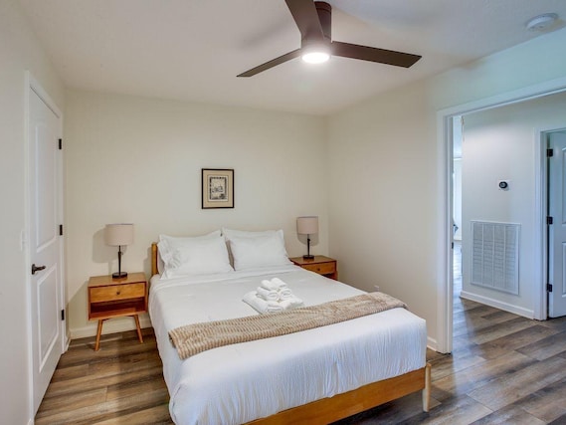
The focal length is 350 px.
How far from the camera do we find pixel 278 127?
14.1 ft

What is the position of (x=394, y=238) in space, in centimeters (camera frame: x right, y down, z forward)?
(115, 27, 355)

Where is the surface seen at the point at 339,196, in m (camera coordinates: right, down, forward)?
(0.73, -0.20, 4.41)

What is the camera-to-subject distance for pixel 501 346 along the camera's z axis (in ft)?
10.3

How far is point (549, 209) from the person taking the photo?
3.75 m

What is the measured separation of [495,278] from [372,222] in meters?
1.80

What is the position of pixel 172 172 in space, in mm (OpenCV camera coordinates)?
(-1198, -433, 3793)

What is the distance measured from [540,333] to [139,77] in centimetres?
453

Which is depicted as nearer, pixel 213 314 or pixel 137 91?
pixel 213 314

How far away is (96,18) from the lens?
2.07 metres

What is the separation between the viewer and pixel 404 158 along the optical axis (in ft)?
11.0

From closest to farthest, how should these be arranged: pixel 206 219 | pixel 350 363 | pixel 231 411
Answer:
pixel 231 411 < pixel 350 363 < pixel 206 219

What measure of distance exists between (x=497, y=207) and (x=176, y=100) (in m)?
3.98

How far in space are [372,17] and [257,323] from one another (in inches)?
76.3

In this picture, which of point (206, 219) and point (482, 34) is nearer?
point (482, 34)

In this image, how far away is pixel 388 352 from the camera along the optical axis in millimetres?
2057

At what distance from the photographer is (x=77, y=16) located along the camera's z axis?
2054 mm

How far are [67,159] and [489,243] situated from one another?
4840 mm

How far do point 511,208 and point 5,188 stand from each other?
4.67 metres

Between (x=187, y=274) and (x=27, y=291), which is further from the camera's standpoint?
(x=187, y=274)

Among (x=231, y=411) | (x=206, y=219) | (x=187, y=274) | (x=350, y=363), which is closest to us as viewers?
(x=231, y=411)

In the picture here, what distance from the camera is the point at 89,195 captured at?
137 inches

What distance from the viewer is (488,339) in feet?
10.8
